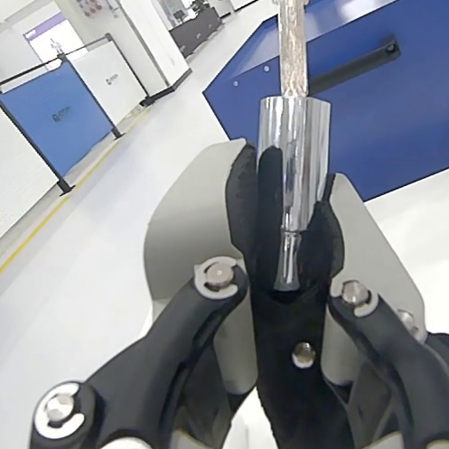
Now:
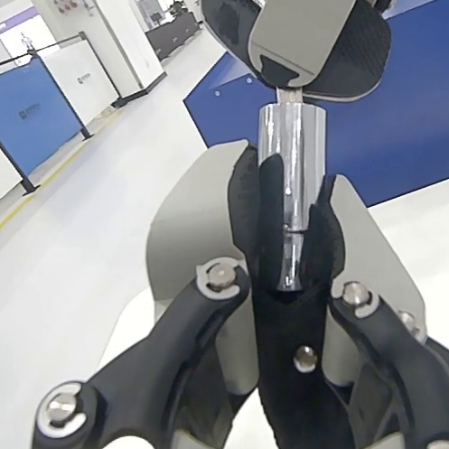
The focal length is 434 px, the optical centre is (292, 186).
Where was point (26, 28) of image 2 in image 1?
[55, 33]
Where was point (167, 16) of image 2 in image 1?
[190, 13]
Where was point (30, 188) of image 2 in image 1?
[66, 188]
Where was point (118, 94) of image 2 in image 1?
[146, 92]
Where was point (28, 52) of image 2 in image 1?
[58, 57]
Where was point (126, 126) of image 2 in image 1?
[155, 123]
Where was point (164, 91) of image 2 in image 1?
[190, 87]
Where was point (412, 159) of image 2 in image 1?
[437, 139]
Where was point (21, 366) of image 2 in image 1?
[64, 358]
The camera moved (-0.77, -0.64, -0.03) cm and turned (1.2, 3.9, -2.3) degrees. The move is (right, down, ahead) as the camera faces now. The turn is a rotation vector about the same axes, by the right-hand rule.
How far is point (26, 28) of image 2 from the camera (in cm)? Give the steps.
In image 1: (55, 33)
Lens distortion: too large to triangulate
Depth ≈ 556.5 cm
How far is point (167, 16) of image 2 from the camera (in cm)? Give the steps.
In image 1: (190, 13)
Lens distortion: small
With the camera's turn undone = (190, 13) rotated by (-1.2, -3.9, 2.3) degrees = (166, 16)
Shift in x = 166 - 167 = -1 px, too small to triangulate
Depth ≈ 712.3 cm
